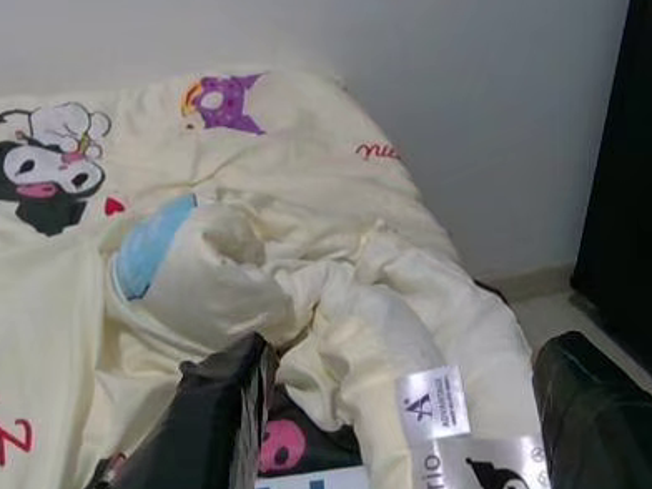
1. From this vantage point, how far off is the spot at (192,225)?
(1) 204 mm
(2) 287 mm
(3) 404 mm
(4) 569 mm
(3)
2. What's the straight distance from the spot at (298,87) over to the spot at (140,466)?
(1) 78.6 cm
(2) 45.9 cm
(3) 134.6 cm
(1)
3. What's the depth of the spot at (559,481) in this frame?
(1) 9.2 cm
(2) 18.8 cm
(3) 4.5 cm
(1)
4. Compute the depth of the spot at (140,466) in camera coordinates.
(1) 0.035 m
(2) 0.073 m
(2)
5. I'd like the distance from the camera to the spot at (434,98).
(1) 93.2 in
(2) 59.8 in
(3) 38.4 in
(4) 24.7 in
(3)
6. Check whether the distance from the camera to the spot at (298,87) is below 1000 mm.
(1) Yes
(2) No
(1)
